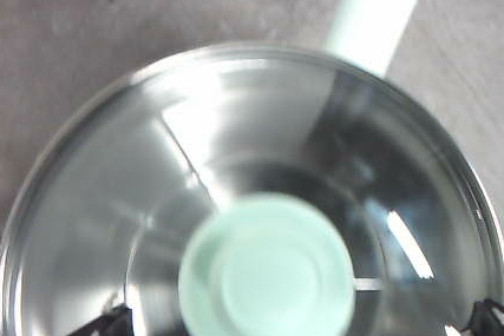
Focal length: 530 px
Looking down the gripper's axis, the fingertips are behind the knob located at x=266, y=287 by 0.6 cm.
With the gripper as reference, the knob located at x=266, y=287 sits to the left.
